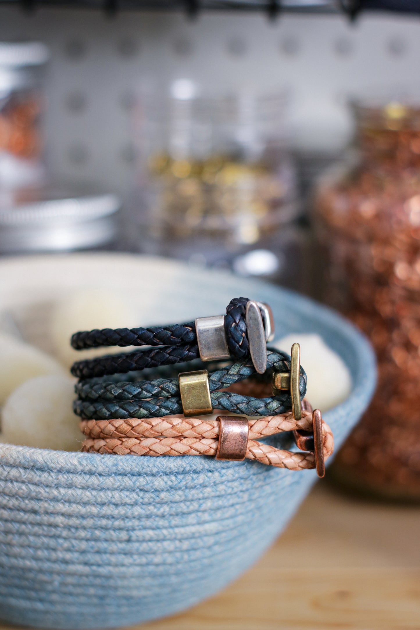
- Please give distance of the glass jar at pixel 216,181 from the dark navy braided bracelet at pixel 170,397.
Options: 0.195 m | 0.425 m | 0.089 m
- 0.195 m
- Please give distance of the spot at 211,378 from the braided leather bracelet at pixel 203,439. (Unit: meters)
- 0.017 m
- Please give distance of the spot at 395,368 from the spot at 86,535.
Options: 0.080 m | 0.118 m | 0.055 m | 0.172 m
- 0.172 m
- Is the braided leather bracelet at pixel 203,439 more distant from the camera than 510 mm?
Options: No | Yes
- No
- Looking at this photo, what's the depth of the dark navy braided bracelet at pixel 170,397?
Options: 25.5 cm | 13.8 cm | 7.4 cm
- 25.5 cm
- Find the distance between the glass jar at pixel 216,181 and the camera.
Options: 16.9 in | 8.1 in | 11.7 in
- 16.9 in
